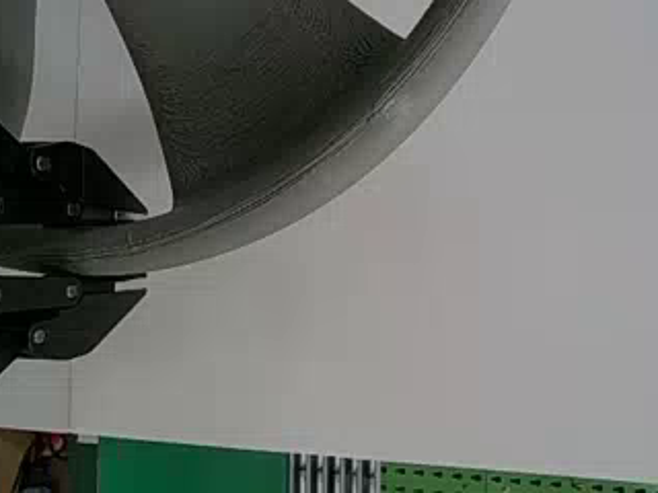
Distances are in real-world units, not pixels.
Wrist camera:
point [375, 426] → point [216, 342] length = 146 millimetres
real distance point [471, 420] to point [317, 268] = 167 millimetres
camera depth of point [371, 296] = 352 millimetres
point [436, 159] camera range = 349 millimetres
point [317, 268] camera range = 359 millimetres
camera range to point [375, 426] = 348 millimetres
